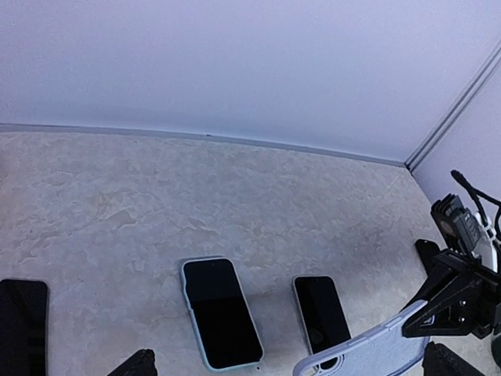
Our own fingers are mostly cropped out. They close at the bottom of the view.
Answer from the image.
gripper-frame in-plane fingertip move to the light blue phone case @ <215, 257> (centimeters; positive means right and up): (-10.0, -16.1)
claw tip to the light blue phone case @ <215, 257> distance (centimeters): 35.6
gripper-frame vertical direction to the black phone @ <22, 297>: down
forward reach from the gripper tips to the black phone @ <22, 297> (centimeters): 13.4
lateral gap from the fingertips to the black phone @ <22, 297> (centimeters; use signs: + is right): -30.5
